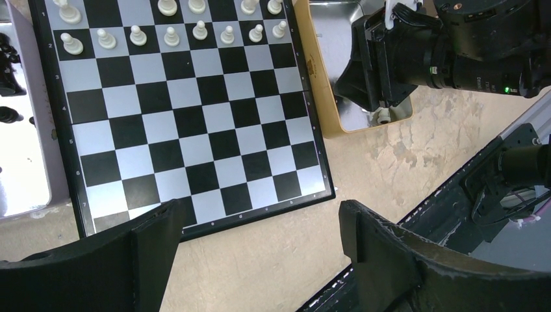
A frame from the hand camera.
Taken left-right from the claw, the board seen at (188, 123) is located 9.2 centimeters to the left.
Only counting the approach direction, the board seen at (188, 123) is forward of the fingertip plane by 15.4 centimeters.
